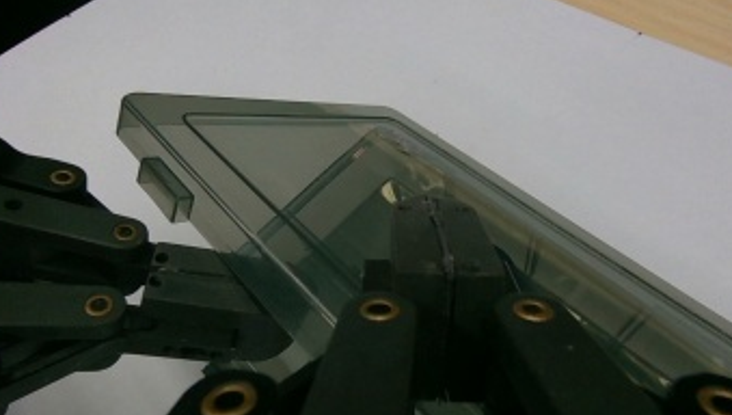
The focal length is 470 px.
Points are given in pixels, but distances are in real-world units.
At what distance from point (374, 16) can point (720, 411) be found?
34.7 cm

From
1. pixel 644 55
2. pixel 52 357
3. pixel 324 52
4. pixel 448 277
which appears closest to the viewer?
pixel 448 277

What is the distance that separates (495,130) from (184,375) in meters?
0.214

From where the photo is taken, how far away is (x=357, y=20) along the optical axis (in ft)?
1.167

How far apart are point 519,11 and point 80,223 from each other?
31.2cm

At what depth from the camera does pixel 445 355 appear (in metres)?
0.080

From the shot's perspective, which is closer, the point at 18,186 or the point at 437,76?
the point at 18,186

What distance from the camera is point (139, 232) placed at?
11.4 centimetres

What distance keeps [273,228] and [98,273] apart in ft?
0.142

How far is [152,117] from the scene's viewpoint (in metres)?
0.144

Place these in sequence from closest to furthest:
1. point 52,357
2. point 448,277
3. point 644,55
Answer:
point 448,277 → point 52,357 → point 644,55

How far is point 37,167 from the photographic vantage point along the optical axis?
0.118 metres

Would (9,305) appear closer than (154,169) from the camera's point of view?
Yes

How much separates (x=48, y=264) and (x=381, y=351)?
0.315 feet

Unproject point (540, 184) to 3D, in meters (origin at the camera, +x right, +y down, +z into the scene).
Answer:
(0.095, -0.012, 0.249)

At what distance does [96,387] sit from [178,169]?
18.4cm

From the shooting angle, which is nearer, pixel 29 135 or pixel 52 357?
pixel 52 357

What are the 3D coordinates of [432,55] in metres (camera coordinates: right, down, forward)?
(0.046, -0.105, 0.321)

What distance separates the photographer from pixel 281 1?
387 mm

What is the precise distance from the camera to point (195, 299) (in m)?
0.109

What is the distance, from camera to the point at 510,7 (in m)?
0.331

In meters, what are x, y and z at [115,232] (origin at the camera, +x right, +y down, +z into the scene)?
(-0.058, 0.006, 0.112)

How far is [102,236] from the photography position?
0.361 feet
